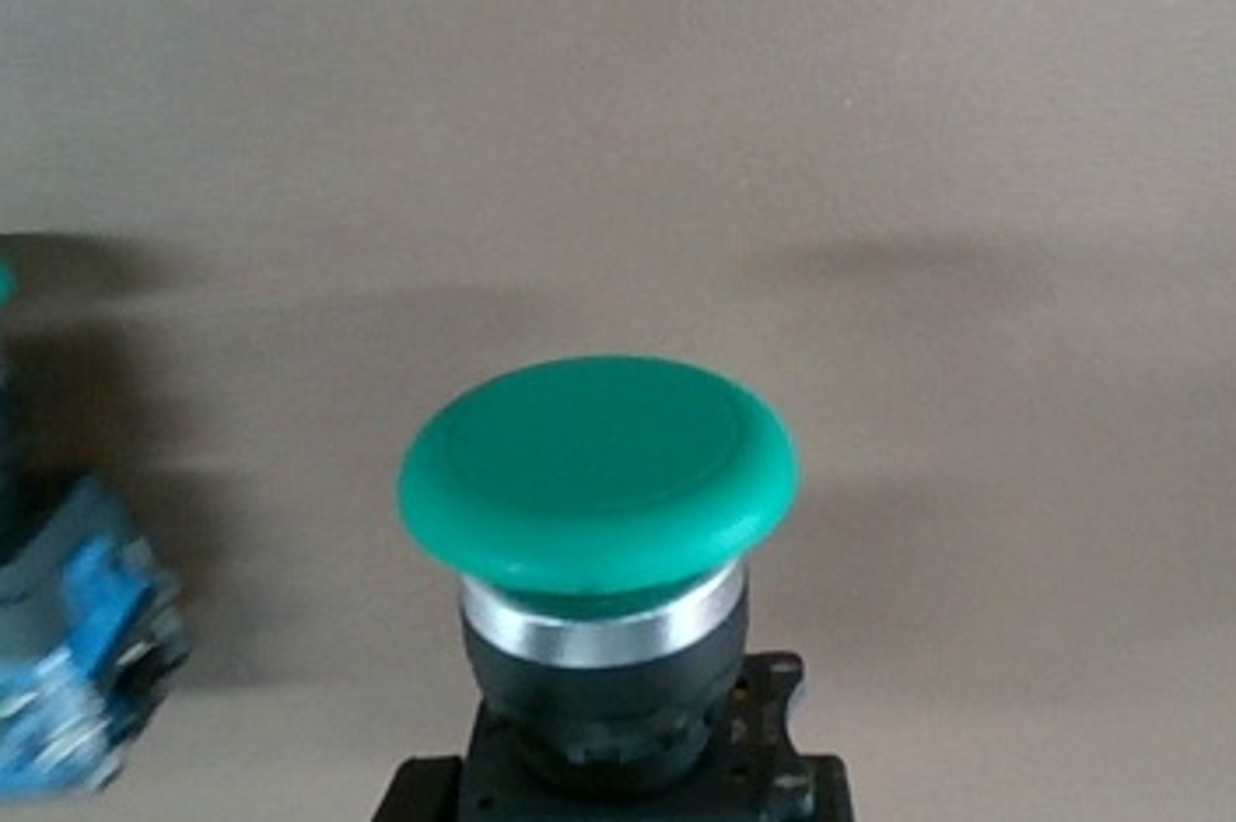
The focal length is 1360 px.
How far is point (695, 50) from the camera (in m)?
0.180
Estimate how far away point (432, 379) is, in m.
0.201
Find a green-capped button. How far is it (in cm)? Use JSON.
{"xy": [600, 480], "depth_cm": 12.7}
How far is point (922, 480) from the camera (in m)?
0.203
